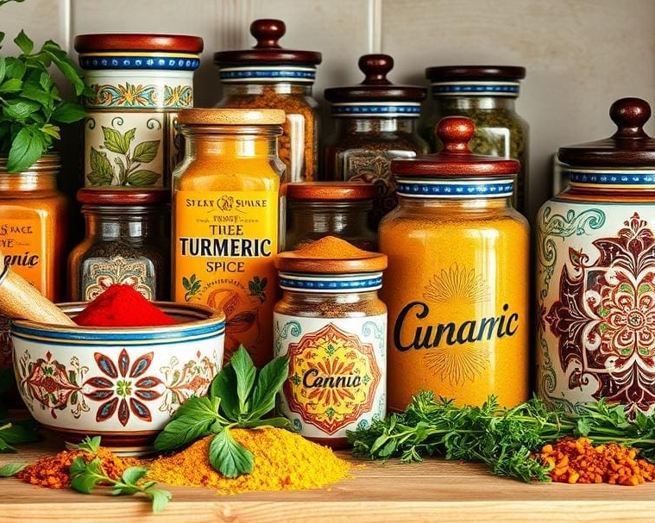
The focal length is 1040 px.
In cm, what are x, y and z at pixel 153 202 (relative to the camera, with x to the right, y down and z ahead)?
(-17, -6, 101)

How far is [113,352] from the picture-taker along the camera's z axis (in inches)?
33.4

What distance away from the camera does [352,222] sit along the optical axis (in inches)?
40.4

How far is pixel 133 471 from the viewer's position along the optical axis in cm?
80

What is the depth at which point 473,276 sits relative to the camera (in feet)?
3.08

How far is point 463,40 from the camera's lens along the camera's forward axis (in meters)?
1.19

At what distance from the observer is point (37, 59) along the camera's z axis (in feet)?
3.40

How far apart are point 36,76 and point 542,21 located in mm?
563

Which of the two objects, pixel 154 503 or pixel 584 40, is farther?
pixel 584 40

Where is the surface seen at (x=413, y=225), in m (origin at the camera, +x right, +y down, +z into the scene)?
(0.08, -0.03, 0.95)

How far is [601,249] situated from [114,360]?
435 millimetres

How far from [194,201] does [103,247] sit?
4.3 inches

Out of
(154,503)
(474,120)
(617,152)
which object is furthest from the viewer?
(474,120)

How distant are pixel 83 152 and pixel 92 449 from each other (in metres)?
0.36

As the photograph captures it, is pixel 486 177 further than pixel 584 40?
No

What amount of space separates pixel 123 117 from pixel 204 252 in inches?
7.0

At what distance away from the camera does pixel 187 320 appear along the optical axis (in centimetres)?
94

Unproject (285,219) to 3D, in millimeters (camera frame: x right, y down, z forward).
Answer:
(-41, -41, 1004)

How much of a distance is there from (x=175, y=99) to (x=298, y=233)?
190mm

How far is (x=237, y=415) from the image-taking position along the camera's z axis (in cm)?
88

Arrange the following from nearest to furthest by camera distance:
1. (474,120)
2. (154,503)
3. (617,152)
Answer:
(154,503) → (617,152) → (474,120)

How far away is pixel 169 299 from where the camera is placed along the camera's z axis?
103 cm
